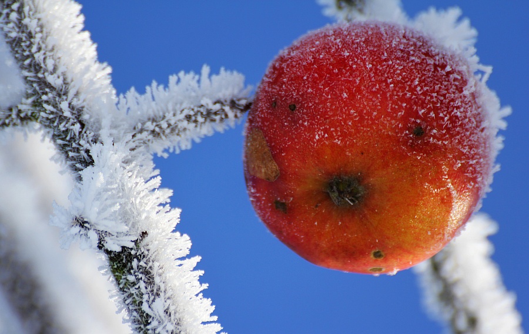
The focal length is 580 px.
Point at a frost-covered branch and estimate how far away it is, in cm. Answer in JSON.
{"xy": [186, 109], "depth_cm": 13.5}
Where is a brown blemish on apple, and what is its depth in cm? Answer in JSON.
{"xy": [260, 157], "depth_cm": 15.0}
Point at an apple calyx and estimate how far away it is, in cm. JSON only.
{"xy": [345, 191], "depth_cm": 14.3}
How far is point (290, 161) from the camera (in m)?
0.143
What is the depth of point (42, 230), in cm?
19.5
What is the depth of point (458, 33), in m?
0.161
